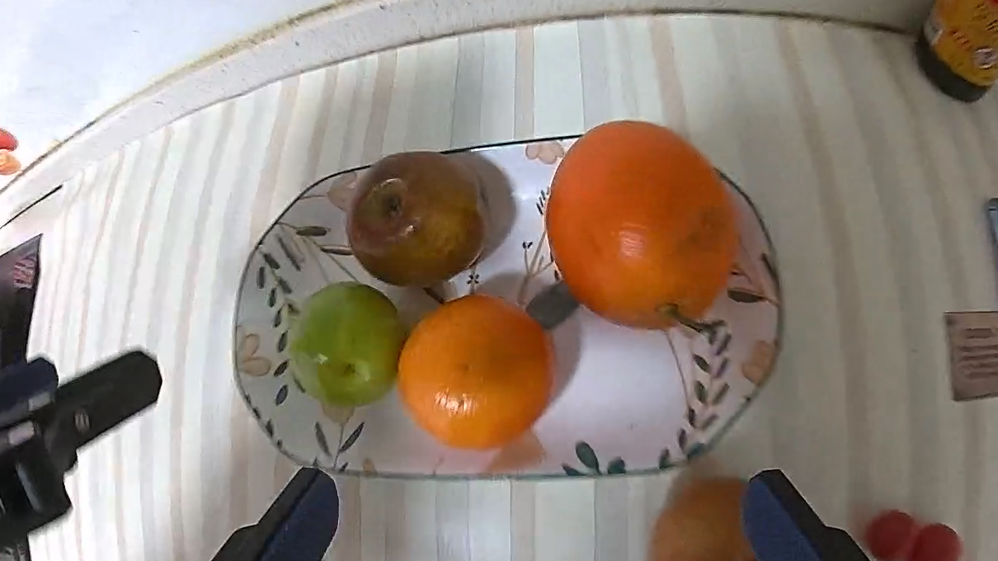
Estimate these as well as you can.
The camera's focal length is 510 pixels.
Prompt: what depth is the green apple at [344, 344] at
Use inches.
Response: 8.1 in

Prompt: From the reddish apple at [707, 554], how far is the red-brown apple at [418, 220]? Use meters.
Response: 0.171 m

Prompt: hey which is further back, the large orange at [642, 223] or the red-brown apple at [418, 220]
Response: the red-brown apple

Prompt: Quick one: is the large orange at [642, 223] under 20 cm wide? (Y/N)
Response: Y

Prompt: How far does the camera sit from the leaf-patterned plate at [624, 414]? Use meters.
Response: 0.224 m

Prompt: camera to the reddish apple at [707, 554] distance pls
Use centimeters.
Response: 16.4 cm

